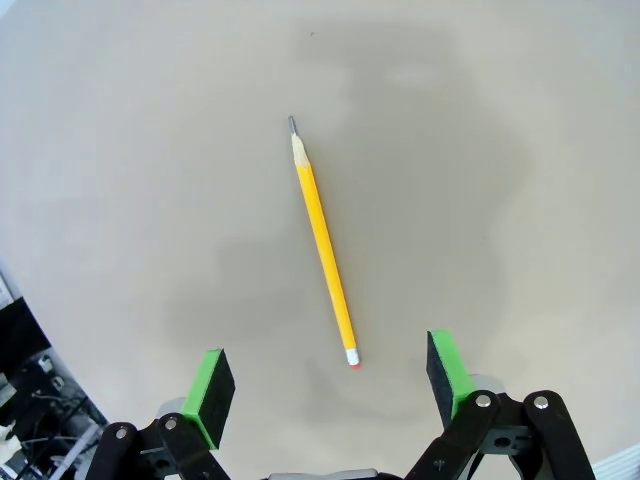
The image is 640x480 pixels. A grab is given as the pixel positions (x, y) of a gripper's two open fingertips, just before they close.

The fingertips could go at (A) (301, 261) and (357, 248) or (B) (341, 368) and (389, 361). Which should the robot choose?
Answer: A

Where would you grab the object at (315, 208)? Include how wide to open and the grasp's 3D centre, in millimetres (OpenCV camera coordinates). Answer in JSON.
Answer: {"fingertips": [[306, 268], [356, 260]], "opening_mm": 30, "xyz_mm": [5, 9, 208]}

